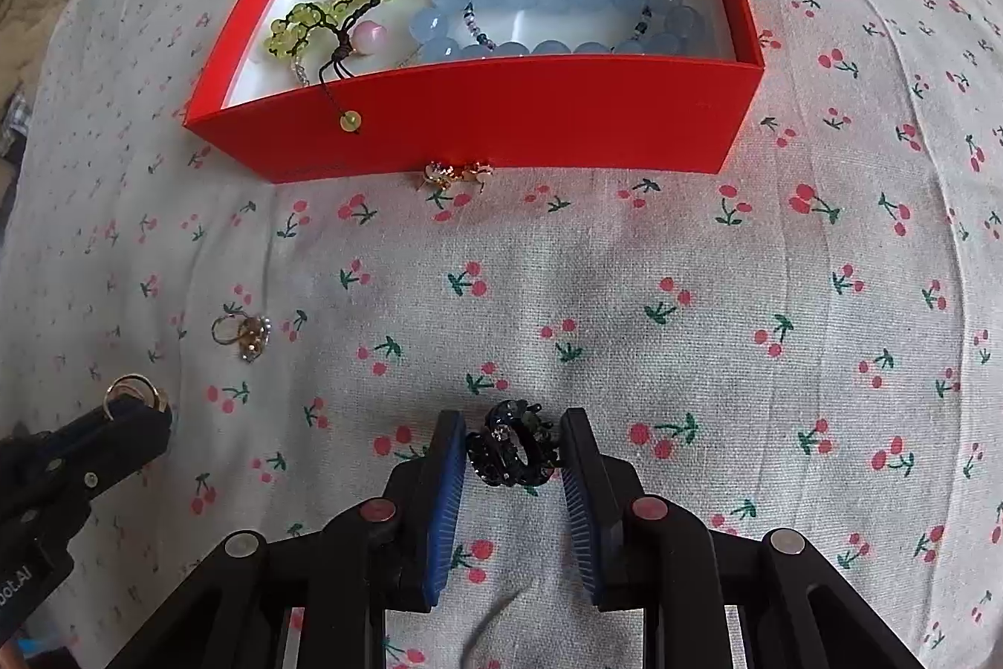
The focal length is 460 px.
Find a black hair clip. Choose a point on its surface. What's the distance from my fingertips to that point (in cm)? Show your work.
Where the fingertips would meet: at (518, 432), depth ≈ 12.9 cm
Black hair clip: at (493, 453), depth ≈ 11.7 cm
Ahead = object depth − fingertip depth = 11.7 − 12.9 = -1.2 cm
Right of the fingertips ≈ -0.7 cm
Down from the fingertips ≈ 0.2 cm
Straight-line distance = √(ahead² + right² + down²) = √((-1.2)² + (-0.7)² + 0.2²) = 1.4 cm
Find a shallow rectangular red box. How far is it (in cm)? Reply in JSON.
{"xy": [534, 111], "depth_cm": 11.3}
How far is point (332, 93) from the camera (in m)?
0.11
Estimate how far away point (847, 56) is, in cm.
13.0
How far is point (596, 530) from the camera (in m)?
0.07
